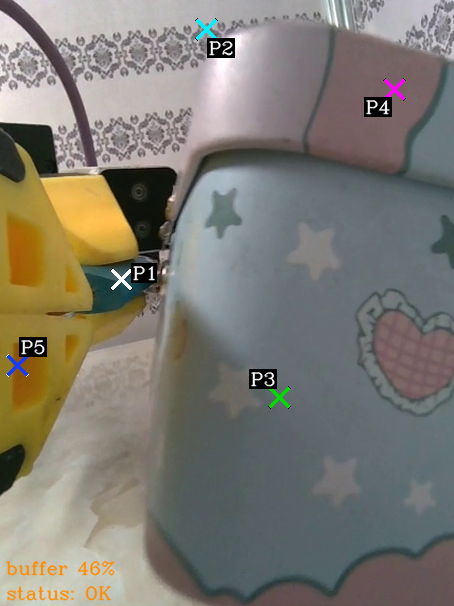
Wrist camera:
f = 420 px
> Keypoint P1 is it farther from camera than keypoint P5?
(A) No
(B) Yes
B
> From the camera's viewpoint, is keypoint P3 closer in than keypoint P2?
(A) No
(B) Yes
B
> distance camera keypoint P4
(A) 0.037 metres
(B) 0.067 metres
B
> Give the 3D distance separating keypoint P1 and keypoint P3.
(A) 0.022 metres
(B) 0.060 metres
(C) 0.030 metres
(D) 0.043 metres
B
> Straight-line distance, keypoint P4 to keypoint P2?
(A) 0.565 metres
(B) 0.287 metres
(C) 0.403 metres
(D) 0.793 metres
D
